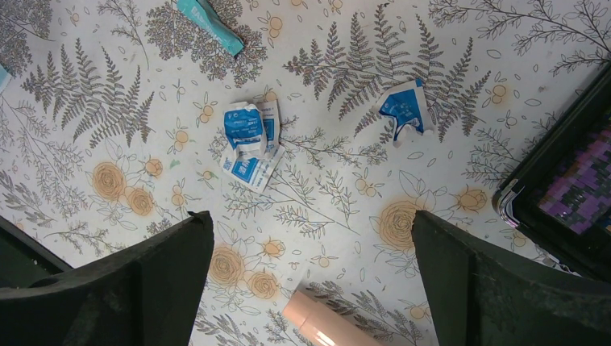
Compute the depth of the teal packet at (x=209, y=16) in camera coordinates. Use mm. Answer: about 291 mm
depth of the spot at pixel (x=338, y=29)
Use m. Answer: about 0.276 m
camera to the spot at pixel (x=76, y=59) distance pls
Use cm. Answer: about 34.4 cm
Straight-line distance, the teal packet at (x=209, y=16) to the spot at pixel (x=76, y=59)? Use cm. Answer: about 15.5 cm
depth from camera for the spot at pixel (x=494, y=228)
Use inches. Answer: about 10.5 in
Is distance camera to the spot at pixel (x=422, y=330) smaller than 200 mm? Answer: no
